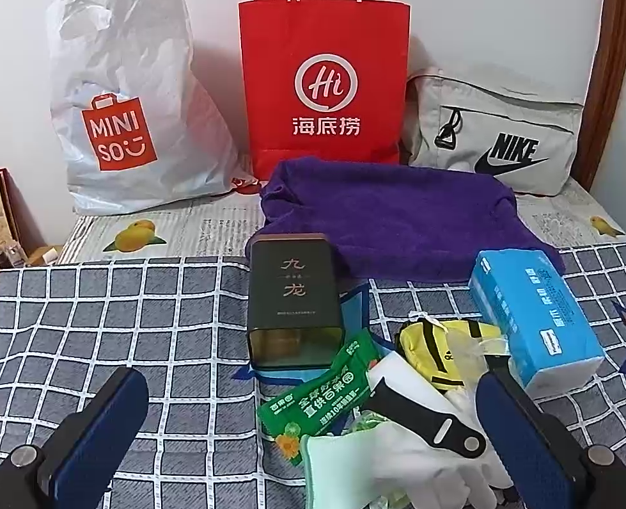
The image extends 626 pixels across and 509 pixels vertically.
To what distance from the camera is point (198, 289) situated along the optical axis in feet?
1.33

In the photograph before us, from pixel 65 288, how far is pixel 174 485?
0.884 ft

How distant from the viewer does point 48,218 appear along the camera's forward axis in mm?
729

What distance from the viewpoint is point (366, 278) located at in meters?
0.43

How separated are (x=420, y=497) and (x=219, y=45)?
2.165 feet

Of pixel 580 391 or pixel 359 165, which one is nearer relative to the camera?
pixel 580 391

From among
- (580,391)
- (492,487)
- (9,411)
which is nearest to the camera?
(492,487)

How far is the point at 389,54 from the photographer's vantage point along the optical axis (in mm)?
480

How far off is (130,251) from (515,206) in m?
0.53

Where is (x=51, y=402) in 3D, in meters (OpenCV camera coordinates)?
(-0.246, 0.138, 0.290)

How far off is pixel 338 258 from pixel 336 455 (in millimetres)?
219

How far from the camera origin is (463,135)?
554mm

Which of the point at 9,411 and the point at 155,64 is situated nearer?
the point at 9,411

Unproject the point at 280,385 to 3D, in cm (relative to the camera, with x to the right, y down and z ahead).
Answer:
(-2.9, 11.6, 33.7)

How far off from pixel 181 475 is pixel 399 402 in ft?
0.58

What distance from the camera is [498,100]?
1.781 feet

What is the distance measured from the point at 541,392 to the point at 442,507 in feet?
0.51

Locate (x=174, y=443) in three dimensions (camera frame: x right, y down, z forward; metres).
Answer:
(-0.113, 0.153, 0.280)

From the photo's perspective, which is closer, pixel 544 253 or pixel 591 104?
pixel 544 253

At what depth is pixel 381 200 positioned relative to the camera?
55.4cm

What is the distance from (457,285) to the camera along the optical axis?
1.422 feet

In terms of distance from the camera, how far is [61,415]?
283 millimetres

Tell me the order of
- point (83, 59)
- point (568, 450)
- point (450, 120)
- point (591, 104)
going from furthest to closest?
1. point (591, 104)
2. point (450, 120)
3. point (83, 59)
4. point (568, 450)
